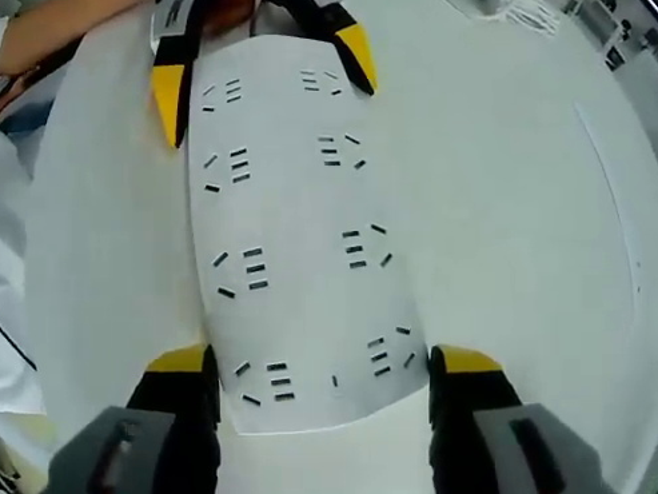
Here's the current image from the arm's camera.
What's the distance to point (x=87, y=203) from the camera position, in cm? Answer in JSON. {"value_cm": 12.7}
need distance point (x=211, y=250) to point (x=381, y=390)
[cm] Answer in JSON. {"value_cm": 9.2}
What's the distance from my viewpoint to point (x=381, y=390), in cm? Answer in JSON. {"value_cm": 10.2}
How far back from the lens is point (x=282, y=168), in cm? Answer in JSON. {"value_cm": 12.1}
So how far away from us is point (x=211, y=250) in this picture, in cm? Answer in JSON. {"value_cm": 11.6}
